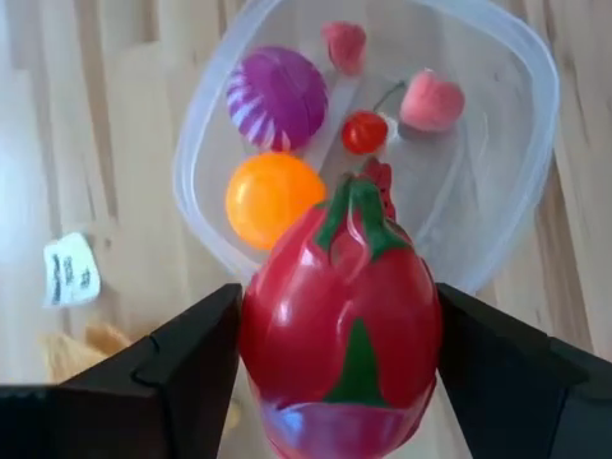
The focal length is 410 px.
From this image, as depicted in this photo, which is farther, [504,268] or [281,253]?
[504,268]

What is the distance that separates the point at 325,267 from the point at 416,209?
162 millimetres

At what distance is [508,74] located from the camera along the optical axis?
0.226 meters

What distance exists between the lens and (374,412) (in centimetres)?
7.8

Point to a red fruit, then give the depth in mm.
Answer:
(339,334), 75 mm

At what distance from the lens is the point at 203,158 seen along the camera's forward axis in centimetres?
25.3

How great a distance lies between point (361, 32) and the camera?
21.9 centimetres

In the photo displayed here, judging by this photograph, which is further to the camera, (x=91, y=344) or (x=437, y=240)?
(x=91, y=344)

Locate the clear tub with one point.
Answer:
(506, 153)

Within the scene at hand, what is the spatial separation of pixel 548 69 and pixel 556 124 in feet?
0.100

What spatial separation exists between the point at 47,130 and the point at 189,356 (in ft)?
0.888

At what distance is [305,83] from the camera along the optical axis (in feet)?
0.681

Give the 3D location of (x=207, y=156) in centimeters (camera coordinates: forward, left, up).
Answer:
(25.3, 6.0, 4.5)

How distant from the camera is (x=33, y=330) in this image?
264 millimetres

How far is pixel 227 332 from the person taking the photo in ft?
0.285

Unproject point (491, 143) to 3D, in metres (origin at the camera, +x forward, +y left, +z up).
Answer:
(0.224, -0.101, 0.047)

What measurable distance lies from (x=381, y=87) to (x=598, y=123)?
0.379 ft

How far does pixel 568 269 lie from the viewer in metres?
0.214

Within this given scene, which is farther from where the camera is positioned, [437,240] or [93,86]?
[93,86]
